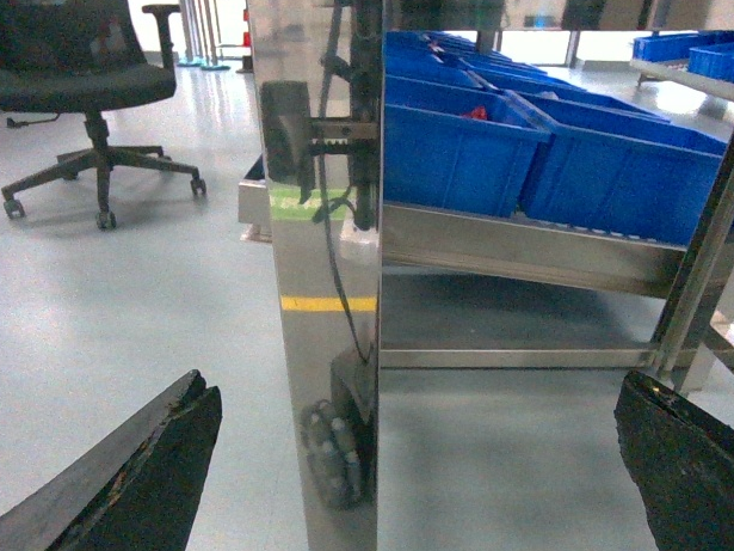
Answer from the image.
Depth estimate for the spot at (261,22), please.
[A] 0.096 metres
[B] 0.230 metres
[C] 0.062 metres
[D] 0.148 metres
-> D
From where this photo was taken, how far away is the spot at (510,514)?
[A] 0.688 metres
[B] 0.320 metres
-> A
Please tell me the depth of the spot at (16,68) as seen from the camera.
[A] 1.557 metres
[B] 2.350 metres
-> A
Give the depth of the spot at (171,528) relative to the camera.
[A] 0.113 metres
[B] 0.079 metres
-> B
Roughly how much farther back than the spot at (201,405) is the spot at (438,538)?
[A] 0.806 metres
[B] 0.286 metres
[C] 0.404 metres
[D] 0.571 metres
-> D
Estimate the distance from the camera to the spot at (507,184).
[A] 0.830 metres
[B] 0.551 metres
-> A
In the actual world, the spot at (510,514) is how far from the spot at (171,528)?
[A] 0.724 metres
[B] 0.340 metres
[C] 0.496 metres
-> A
